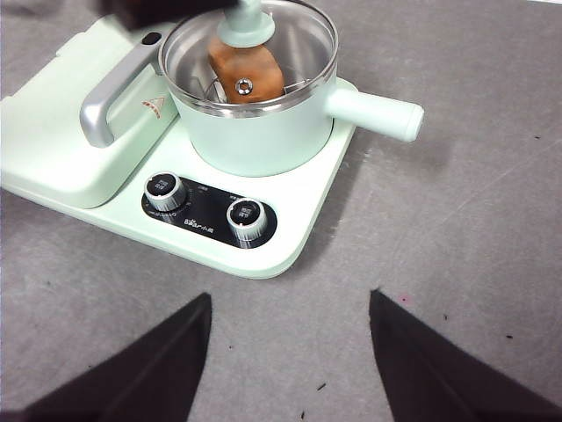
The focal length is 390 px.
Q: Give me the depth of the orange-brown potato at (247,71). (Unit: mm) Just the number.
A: 349
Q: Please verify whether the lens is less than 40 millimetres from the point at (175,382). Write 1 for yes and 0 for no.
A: 0
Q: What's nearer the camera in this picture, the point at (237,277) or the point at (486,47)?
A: point at (237,277)
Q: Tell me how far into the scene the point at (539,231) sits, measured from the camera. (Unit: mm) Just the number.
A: 391
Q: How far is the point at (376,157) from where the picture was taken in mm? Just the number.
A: 459
